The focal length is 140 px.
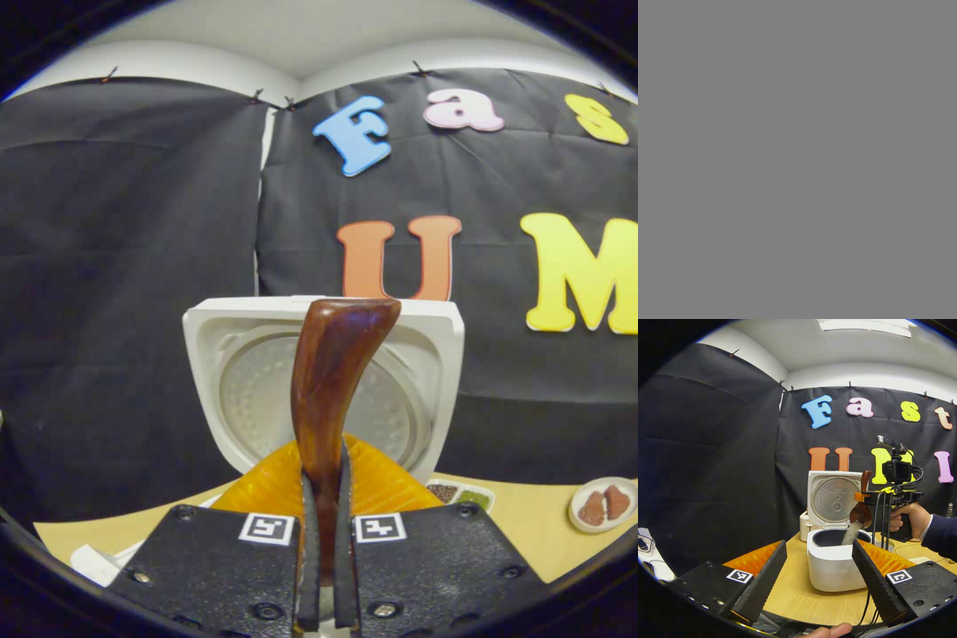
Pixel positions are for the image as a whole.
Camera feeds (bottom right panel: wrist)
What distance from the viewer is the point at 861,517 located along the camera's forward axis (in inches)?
10.79

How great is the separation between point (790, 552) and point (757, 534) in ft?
1.314

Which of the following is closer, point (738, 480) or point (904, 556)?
point (904, 556)

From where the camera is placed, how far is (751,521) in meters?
0.842

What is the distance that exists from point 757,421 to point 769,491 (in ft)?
1.839

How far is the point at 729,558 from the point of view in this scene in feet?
2.216

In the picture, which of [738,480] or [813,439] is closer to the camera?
[738,480]

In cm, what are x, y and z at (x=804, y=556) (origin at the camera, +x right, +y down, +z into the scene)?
(1.2, 37.2, 50.7)

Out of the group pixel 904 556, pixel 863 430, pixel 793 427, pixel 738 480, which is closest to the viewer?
pixel 904 556

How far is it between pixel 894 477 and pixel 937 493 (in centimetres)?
91.7

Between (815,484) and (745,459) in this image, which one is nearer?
(815,484)

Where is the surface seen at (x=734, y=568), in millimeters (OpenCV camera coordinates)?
(-55, 77, 82)

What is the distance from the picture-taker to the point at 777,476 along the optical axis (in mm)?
1034

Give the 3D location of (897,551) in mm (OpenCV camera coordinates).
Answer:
(441, 393, 449)

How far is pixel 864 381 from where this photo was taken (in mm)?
920

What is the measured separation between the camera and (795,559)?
0.489 metres

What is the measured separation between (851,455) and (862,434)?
0.702 feet

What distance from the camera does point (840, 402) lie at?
3.189 feet

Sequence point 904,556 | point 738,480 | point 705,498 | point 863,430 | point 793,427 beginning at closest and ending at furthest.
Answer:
point 904,556
point 705,498
point 738,480
point 863,430
point 793,427

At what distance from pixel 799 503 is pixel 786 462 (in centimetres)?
34.5

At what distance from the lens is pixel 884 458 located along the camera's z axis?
86.7 cm

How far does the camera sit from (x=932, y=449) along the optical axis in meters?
0.694

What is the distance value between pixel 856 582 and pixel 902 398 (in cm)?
145.2
